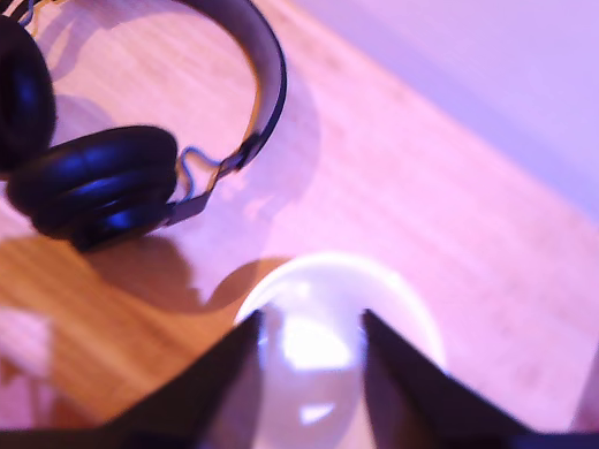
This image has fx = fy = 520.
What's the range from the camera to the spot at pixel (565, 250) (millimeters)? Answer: 351 millimeters
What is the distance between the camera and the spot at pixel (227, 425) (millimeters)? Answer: 94 millimeters
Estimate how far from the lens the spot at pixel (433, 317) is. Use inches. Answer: 12.2 inches
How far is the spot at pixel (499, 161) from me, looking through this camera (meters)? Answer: 0.360 meters
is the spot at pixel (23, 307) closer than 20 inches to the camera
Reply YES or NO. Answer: YES
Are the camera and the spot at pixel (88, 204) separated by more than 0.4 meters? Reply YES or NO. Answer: NO
